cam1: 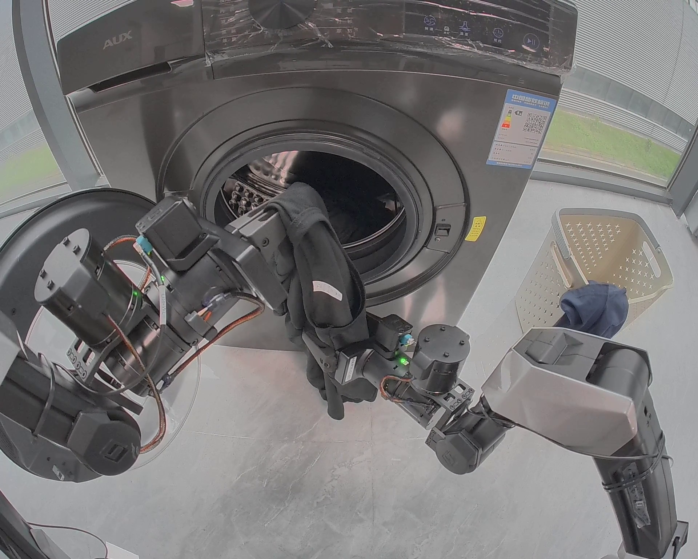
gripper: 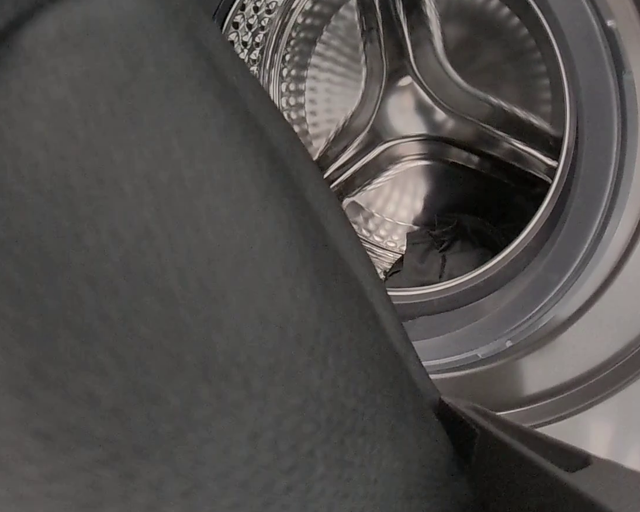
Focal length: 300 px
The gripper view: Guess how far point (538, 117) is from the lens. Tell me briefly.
Somewhere near 31.7 cm.
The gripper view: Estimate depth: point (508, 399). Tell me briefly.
17.3 cm from the camera.
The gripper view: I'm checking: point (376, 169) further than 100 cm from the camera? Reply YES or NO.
NO
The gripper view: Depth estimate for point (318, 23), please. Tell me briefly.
Approximately 37.5 cm.
